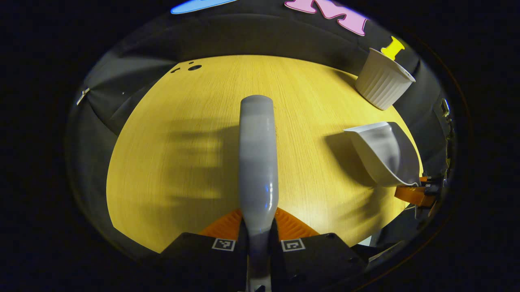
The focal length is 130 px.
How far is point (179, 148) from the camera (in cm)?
19.2
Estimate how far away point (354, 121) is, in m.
0.256
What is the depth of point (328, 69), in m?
0.411
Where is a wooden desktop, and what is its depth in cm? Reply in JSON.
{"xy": [183, 162], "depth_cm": 18.1}
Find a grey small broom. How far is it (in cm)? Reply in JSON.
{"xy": [257, 154], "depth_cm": 11.0}
